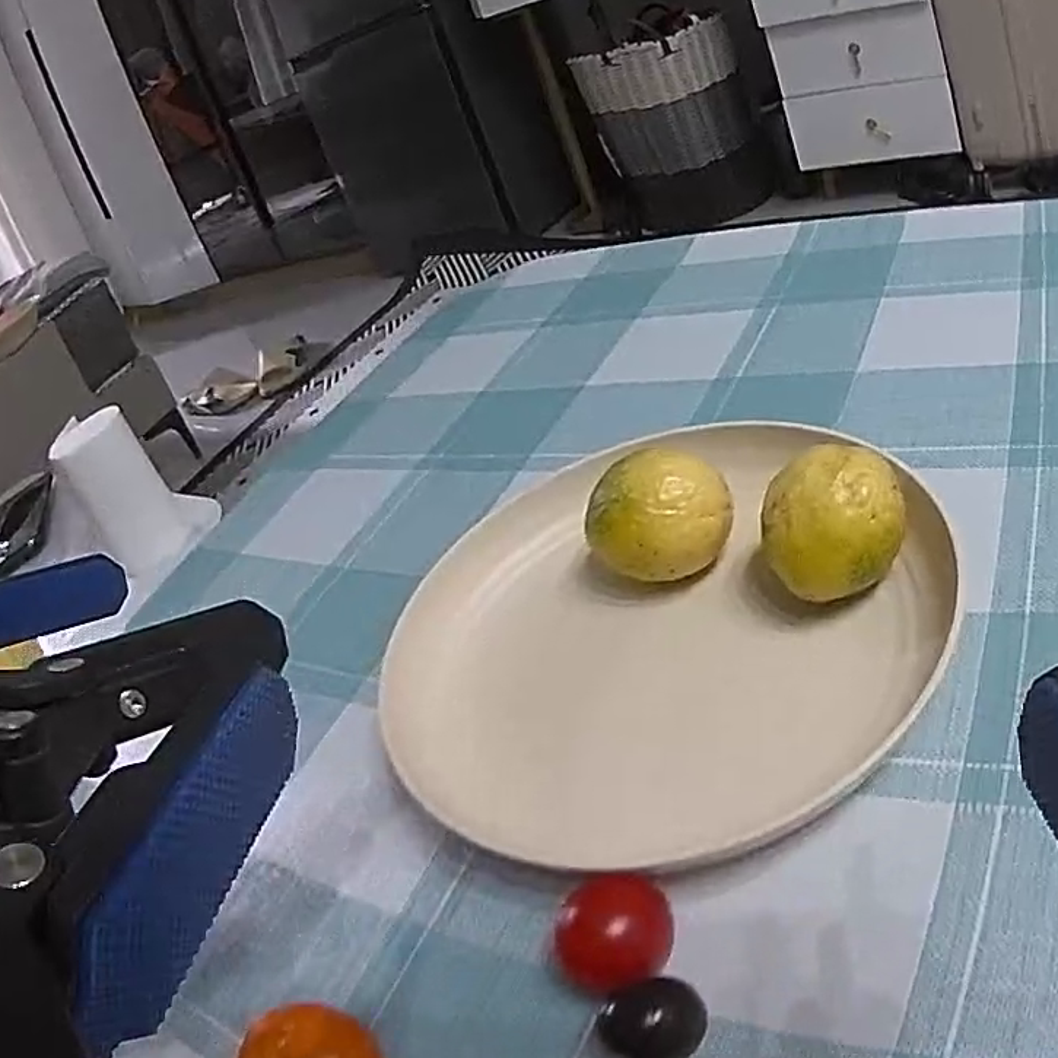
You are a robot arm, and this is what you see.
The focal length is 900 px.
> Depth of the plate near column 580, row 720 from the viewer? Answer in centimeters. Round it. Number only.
28
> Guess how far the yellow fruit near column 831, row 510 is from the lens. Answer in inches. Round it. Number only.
10
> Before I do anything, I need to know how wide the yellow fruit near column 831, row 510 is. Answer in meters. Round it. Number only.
0.04
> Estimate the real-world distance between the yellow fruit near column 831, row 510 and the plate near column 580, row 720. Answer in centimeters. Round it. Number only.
10
